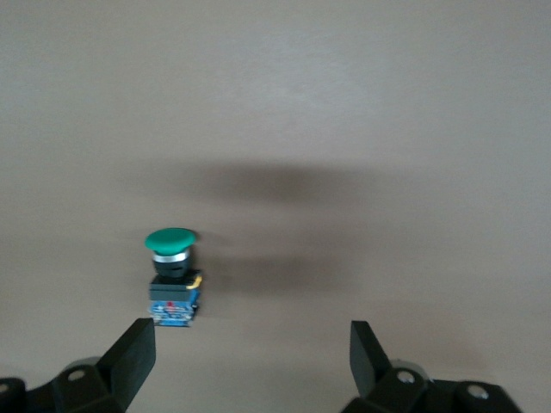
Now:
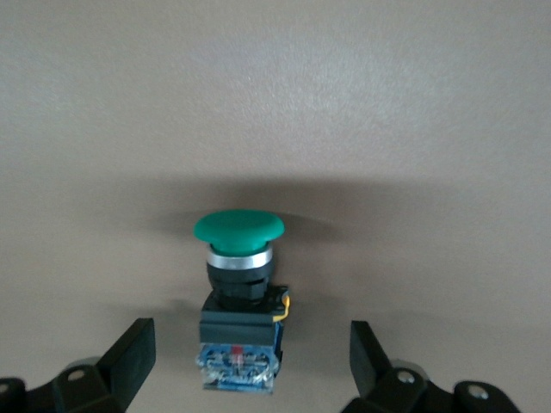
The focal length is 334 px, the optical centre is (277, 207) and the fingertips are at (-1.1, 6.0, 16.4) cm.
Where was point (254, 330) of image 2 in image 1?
[178, 293]
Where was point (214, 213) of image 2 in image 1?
[157, 231]
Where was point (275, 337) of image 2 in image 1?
[192, 297]
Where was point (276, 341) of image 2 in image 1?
[192, 299]
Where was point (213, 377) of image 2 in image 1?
[157, 319]
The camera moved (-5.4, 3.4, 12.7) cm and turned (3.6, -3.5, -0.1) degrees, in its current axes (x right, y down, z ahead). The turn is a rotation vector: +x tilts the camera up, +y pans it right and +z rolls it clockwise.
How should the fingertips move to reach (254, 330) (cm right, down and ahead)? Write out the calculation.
In image 1: (178, 293)
Lens distortion: small
With the camera's turn undone = (178, 293) rotated by (-3.6, 3.5, 0.1) degrees = (198, 314)
Parallax in x = 198 - 254 = -56 px
Pixels from centre = 198 - 277 = -79 px
Depth = (focal length * move right - pixels from centre * move ahead) / parallax = (334 * (-5.4) - (-79) * 12.7) / (-56) = (-1803.6 - (-1003.3)) / (-56) = -800.3 / (-56) = 14.3 cm
Right of the camera = (x - centre x) * depth / focal length = (254 - 277) * 14.3 / 334 = -1.0 cm
Down from the camera = (y - centre y) * depth / focal length = (330 - 207) * 14.3 / 334 = 5.3 cm
Offset = (right, down, depth) - fingertips = (-1.0, 5.3, 14.3) - (-1.1, 6.0, 16.4) = (0.1, -0.7, -2.1) cm
Between the fingers? yes
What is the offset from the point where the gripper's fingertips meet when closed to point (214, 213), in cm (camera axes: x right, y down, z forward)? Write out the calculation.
In image 1: (157, 231)
Lens distortion: small
With the camera's turn undone = (157, 231) rotated by (-3.6, 3.5, 0.1) degrees = (179, 251)
Parallax in y = 251 - 213 = 38 px
Pixels from centre = 251 - 207 = 44 px
Depth = (focal length * move down - pixels from centre * move ahead) / parallax = (334 * 3.4 - 44 * 12.7) / 38 = (1135.6 - 558.8) / 38 = 576.8 / 38 = 15.2 cm
Right of the camera = (x - centre x) * depth / focal length = (214 - 277) * 15.2 / 334 = -2.9 cm
Down from the camera = (y - centre y) * depth / focal length = (213 - 207) * 15.2 / 334 = 0.3 cm
Offset = (right, down, depth) - fingertips = (-2.9, 0.3, 15.2) - (-1.1, 6.0, 16.4) = (-1.8, -5.7, -1.2) cm
Between the fingers? no
